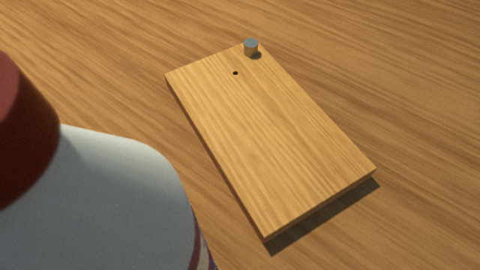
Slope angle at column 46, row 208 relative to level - 63 deg
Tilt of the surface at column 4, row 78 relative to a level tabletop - 0 deg
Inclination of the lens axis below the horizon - 57 deg
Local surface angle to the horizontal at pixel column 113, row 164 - 63 deg
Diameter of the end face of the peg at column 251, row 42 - 1.4 centimetres
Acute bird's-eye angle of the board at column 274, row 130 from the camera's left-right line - 60 deg
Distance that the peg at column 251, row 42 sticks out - 1.3 centimetres
